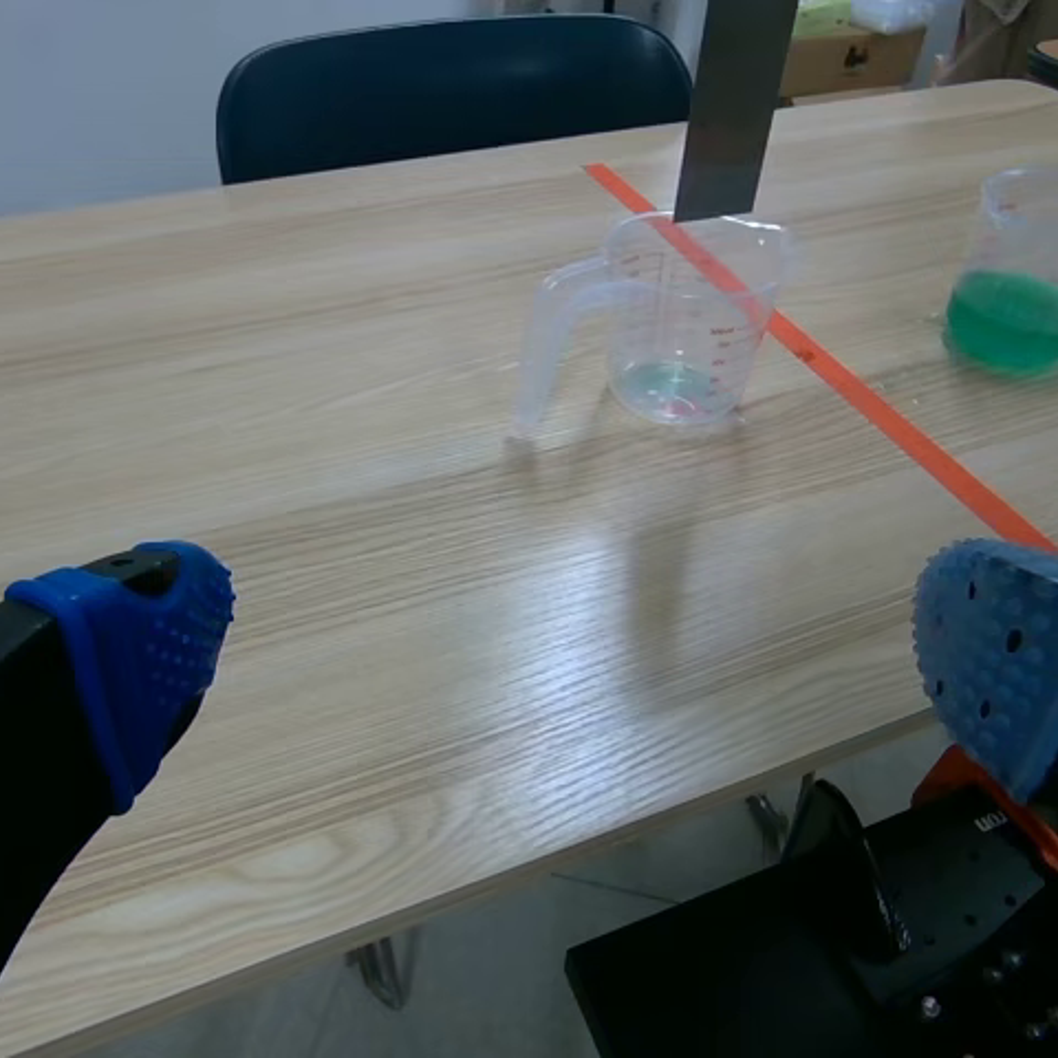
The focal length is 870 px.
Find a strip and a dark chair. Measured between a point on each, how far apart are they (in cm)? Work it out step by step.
Strip: pixel (737, 100), depth ≈ 34.1 cm
Dark chair: pixel (455, 78), depth ≈ 75.6 cm
Gap in the image plane ≈ 27.1 cm
Depth gap = 75.6 - 34.1 = 41.5 cm
Total distance = √(gap in the image plane² + depth gap²) = √(27.1² + 41.5²) = 49.6 cm
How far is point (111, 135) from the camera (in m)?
0.950
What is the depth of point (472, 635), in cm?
36.4
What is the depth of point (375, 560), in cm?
39.3
